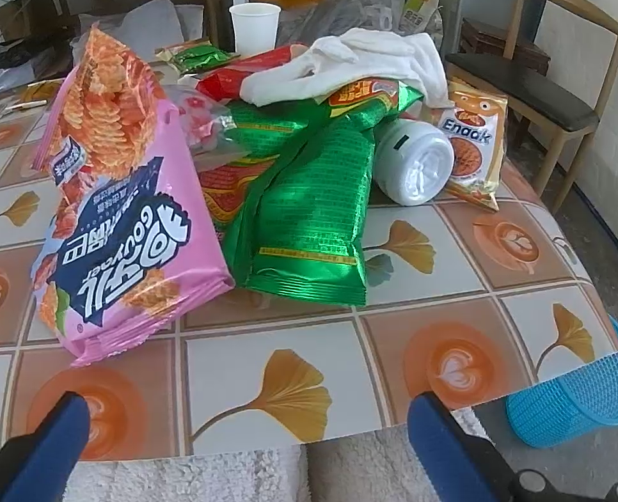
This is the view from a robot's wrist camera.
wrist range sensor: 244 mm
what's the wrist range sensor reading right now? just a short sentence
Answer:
the wrist range sensor reads 244 mm.
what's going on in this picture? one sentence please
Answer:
a gripper is facing a tile-patterned table piled with colourful snack packets, a white glove, a white container and a paper cup, with a chair in the background.
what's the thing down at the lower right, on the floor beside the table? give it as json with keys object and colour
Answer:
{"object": "mesh basket", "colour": "blue"}
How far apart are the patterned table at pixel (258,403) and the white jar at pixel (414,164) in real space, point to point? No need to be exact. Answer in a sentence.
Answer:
The distance is about 0.19 metres.
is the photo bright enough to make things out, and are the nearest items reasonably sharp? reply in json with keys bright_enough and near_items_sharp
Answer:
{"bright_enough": true, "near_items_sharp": true}
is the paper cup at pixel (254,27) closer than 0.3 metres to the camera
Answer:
no
